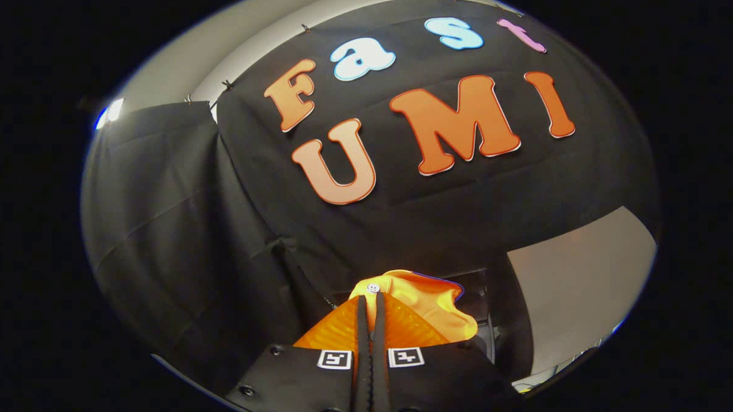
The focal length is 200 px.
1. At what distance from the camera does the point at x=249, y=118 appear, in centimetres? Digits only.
83.4
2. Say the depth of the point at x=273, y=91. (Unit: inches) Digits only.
29.3
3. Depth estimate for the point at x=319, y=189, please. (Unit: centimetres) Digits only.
82.0
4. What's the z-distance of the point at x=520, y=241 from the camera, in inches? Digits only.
24.4
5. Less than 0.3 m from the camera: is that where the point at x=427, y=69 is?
nope
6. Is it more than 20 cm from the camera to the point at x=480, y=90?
yep
